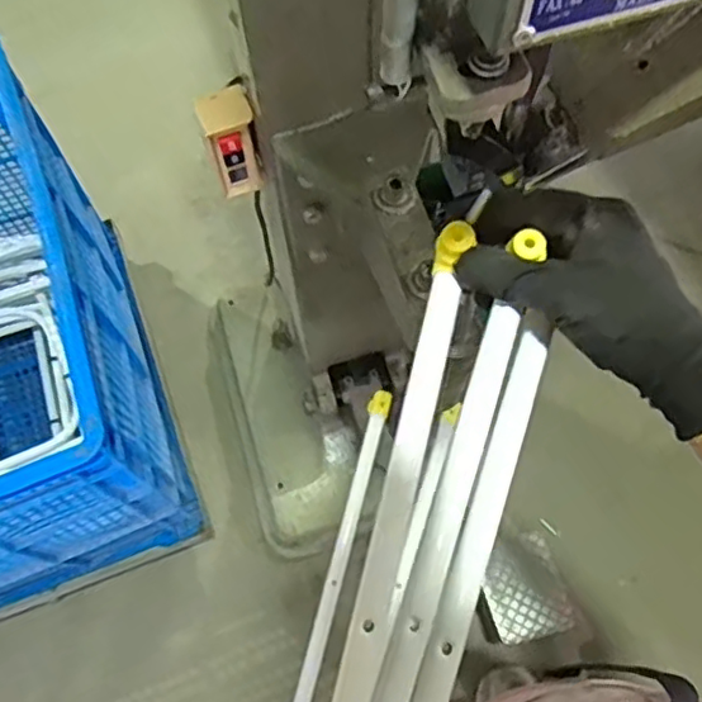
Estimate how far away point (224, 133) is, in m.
0.673
